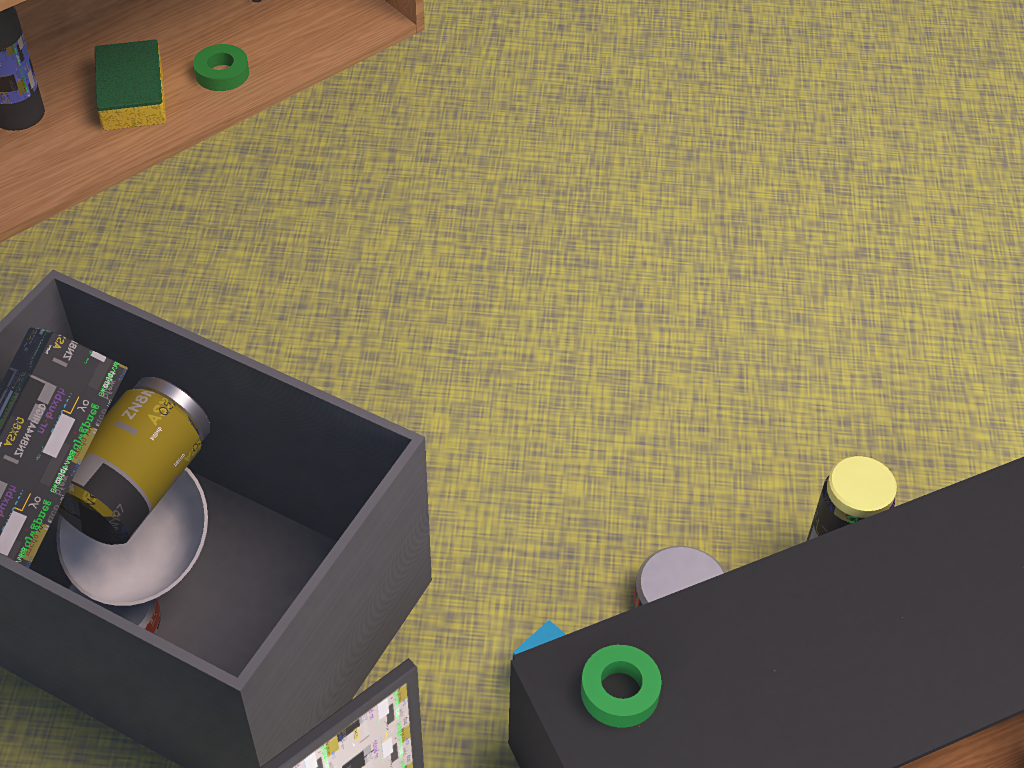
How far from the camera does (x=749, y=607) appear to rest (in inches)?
48.14

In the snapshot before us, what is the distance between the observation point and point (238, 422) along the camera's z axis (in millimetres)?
1355

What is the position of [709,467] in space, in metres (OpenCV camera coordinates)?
(0.193, 0.082, 1.489)

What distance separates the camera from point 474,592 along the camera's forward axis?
1.396 meters

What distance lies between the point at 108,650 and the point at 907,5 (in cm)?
133.0

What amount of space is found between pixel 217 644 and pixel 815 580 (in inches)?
20.74

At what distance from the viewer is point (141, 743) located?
1294 millimetres

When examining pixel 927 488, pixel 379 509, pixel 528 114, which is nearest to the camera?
pixel 379 509

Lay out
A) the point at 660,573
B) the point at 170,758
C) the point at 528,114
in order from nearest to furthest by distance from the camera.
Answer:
1. the point at 170,758
2. the point at 660,573
3. the point at 528,114

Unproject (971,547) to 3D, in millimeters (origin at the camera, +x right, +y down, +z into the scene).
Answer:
(381, 136, 1262)

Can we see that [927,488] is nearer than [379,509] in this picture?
No

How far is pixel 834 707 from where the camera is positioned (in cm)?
116.8

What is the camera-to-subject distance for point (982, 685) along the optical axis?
1.182 metres

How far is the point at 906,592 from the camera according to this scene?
1.234m

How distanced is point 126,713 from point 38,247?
24.30 inches

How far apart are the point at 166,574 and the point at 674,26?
3.240 feet

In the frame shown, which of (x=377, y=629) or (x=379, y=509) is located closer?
(x=379, y=509)

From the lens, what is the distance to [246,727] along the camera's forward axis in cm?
113.4

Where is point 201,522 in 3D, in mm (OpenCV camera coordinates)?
(-274, 122, 1341)

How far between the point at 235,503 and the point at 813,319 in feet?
2.074

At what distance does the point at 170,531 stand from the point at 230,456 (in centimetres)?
9.2

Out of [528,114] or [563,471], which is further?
[528,114]

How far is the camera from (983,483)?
1304 millimetres
